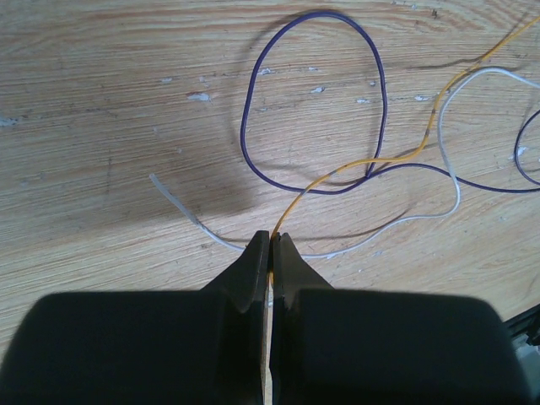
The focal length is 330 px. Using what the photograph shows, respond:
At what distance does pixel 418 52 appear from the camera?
15.7cm

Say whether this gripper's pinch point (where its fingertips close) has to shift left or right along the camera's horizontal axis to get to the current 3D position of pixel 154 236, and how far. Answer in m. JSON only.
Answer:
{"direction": "left", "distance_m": 0.045}

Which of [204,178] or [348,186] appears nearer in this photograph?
[204,178]

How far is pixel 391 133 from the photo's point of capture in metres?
0.175

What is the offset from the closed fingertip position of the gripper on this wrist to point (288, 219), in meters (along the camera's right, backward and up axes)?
(0.016, -0.025, 0.009)

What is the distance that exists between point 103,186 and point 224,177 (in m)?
0.049

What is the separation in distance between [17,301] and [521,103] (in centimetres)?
29.5

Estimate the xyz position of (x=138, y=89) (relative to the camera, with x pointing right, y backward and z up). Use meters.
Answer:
(-0.046, -0.116, 0.040)

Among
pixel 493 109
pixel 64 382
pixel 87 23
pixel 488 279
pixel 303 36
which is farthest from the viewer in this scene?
pixel 488 279

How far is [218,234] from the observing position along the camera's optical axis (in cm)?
16.1

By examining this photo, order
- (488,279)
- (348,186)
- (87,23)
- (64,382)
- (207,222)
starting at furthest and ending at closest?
1. (488,279)
2. (348,186)
3. (207,222)
4. (87,23)
5. (64,382)

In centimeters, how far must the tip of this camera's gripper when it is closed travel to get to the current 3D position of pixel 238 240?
2.1

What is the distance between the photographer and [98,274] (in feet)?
0.475

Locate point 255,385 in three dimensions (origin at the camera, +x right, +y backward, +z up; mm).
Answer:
(-4, -77, -43)

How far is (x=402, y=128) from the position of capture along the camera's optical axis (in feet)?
0.580

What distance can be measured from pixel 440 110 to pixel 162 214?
6.17 inches

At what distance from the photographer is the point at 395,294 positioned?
34 millimetres

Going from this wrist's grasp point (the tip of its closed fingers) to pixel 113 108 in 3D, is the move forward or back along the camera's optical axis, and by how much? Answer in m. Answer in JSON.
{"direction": "back", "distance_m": 0.034}

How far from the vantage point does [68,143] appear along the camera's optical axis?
0.115m

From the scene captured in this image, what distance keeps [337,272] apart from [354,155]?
3.20 inches

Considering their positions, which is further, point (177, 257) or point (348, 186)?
point (348, 186)

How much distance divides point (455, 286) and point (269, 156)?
245 mm

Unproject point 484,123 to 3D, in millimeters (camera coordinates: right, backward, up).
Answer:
(133, -204, 50)

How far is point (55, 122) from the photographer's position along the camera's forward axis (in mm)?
110

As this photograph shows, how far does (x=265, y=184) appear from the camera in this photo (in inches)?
6.22

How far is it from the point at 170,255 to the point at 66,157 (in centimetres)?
6.2

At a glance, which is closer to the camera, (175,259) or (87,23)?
(87,23)
